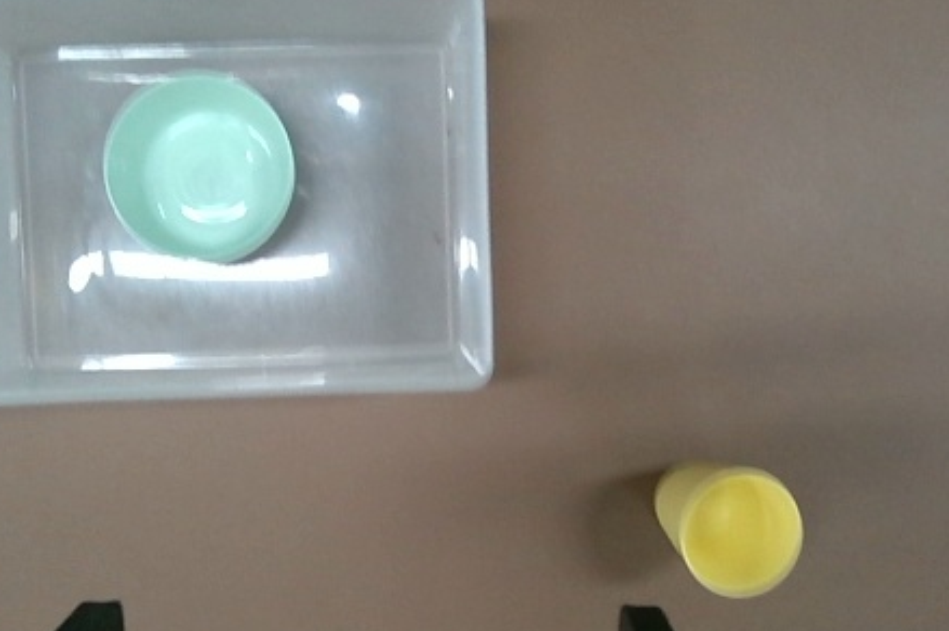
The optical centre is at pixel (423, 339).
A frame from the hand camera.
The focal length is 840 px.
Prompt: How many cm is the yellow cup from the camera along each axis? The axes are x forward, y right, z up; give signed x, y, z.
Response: [53.5, 19.7, -11.5]

